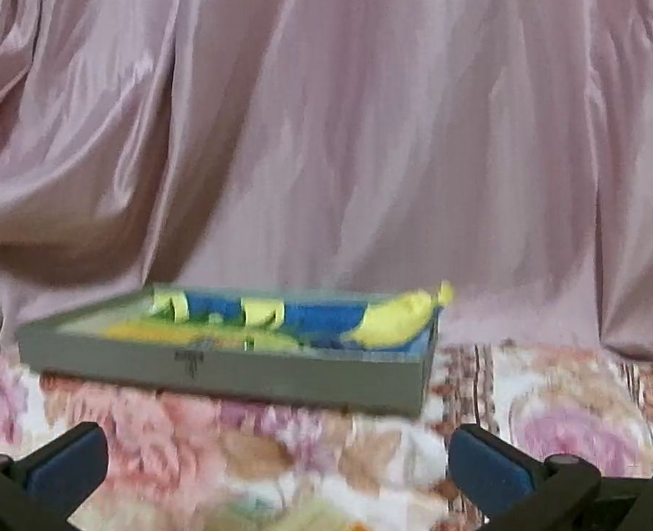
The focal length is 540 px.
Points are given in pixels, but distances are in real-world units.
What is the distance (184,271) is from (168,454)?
35.2 centimetres

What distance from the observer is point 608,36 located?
2.000 ft

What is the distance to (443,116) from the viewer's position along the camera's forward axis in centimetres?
60.3

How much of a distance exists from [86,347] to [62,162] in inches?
9.75

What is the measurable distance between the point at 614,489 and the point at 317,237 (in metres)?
0.601

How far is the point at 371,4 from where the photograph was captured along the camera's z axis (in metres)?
0.606

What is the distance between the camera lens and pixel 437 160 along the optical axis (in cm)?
62.0

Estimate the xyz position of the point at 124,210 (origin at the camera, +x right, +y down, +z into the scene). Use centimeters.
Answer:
(-23.1, -6.6, 58.2)

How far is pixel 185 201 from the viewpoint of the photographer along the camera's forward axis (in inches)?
26.18

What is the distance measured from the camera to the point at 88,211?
1.802ft

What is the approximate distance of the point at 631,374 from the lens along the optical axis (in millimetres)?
428

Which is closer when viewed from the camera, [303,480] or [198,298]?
[303,480]

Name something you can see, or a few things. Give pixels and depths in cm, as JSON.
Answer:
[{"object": "shallow grey tray", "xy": [272, 372], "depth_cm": 35.4}, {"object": "pink curtain", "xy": [344, 52], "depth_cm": 64.4}]

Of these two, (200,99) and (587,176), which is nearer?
(200,99)

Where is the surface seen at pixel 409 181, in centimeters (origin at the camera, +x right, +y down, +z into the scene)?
(10.0, -10.0, 62.8)

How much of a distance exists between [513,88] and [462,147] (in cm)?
10.0

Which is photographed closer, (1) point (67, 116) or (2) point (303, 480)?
(2) point (303, 480)

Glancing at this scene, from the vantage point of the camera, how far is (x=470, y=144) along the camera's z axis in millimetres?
617
